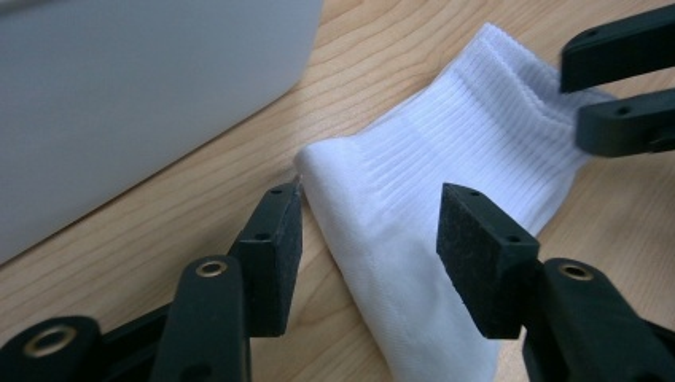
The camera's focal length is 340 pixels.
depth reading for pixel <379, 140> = 15.3 centimeters
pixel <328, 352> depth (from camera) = 11.7 centimeters
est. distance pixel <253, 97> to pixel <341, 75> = 5.7 centimeters
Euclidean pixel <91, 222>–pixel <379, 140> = 11.4 centimeters
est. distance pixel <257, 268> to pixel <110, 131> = 5.9 centimeters
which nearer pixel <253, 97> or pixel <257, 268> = pixel <257, 268>
